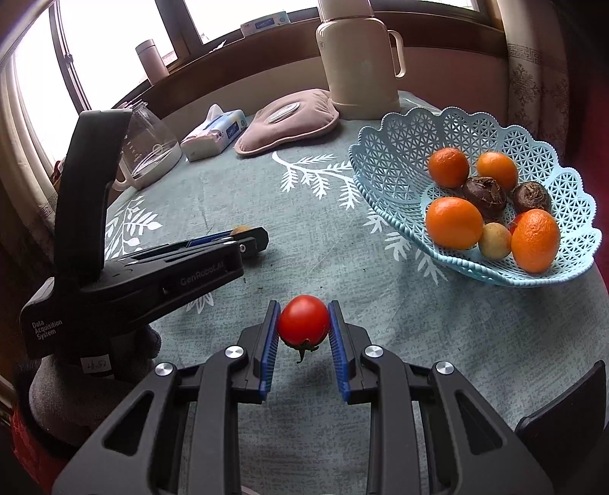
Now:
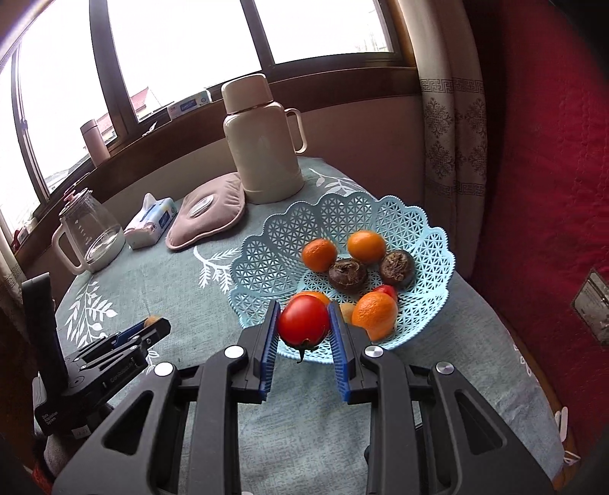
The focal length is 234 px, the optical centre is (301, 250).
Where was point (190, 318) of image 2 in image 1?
[268, 226]
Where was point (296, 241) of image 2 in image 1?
[416, 150]
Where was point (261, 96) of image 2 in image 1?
[362, 8]
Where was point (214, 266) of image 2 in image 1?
[302, 170]
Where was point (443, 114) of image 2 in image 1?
[530, 82]
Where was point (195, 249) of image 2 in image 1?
[274, 154]
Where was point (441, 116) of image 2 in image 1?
[528, 85]
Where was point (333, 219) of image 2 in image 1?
[455, 136]
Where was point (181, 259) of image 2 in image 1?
[255, 163]
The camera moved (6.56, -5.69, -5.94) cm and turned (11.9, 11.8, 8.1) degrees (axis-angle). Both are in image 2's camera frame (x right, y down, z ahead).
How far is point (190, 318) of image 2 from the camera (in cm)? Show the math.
Same point in image 1: (268, 226)
Lens distortion: too large to triangulate
Depth ≈ 26.4 cm
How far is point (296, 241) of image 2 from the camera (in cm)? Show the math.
Same point in image 1: (416, 150)
Lens distortion: too large to triangulate
Depth ≈ 29.6 cm
